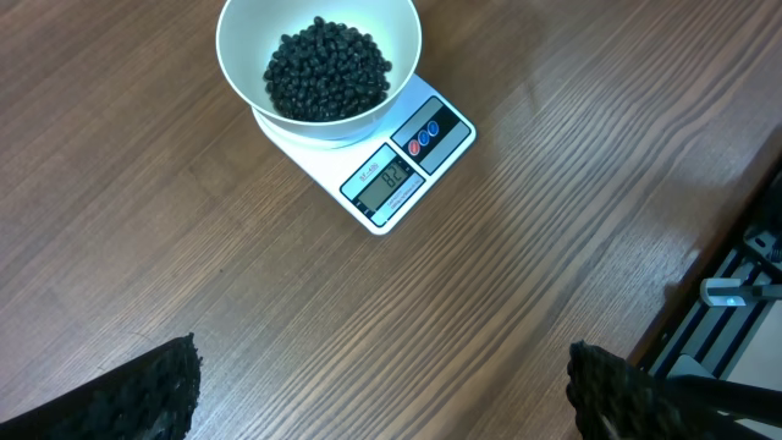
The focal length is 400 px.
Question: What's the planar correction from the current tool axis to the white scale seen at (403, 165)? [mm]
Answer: Move the gripper 11 millimeters to the right and 49 millimeters down.

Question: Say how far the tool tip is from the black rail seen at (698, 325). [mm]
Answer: It's 420 millimeters.

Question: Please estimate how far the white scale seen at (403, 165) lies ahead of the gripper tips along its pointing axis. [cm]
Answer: 30 centimeters from the fingertips.

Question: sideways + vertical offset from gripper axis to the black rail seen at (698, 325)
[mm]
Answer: The sideways and vertical offset from the gripper's axis to the black rail seen at (698, 325) is 298 millimeters to the right and 187 millimeters down.

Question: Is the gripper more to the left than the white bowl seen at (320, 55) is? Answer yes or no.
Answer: No

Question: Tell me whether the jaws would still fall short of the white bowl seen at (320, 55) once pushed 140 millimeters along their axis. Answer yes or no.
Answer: Yes

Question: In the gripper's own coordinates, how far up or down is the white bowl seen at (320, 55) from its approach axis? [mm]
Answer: The gripper's vertical error to the white bowl seen at (320, 55), expressed in its own frame, is 49 millimeters up.

